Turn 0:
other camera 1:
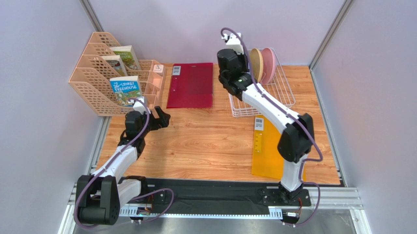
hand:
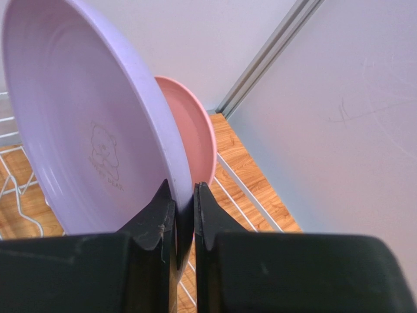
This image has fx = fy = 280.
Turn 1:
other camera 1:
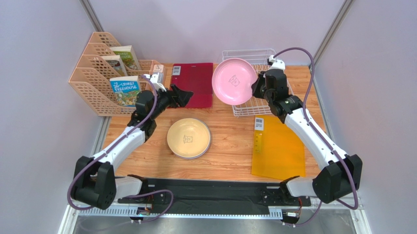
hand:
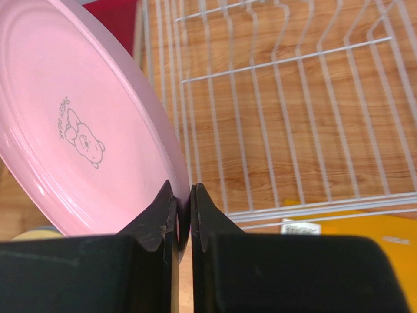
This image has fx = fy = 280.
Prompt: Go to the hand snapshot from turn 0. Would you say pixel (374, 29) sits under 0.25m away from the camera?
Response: no

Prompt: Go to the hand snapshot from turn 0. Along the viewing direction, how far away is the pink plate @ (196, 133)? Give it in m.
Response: 0.375m

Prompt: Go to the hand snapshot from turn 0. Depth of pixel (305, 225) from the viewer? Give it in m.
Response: 0.628m

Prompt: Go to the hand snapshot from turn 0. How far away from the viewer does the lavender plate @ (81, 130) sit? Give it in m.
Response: 0.196m

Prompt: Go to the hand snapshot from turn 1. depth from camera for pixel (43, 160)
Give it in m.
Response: 0.223m

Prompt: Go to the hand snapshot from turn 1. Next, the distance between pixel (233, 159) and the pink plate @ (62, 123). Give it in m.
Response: 0.248m

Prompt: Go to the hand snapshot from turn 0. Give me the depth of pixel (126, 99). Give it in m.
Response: 0.146m

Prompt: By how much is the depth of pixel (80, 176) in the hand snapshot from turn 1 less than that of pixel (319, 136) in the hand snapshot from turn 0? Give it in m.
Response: 0.374m

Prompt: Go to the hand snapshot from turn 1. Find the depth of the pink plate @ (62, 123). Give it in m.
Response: 0.191m

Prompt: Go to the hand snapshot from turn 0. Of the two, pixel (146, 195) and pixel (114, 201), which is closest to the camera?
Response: pixel (146, 195)

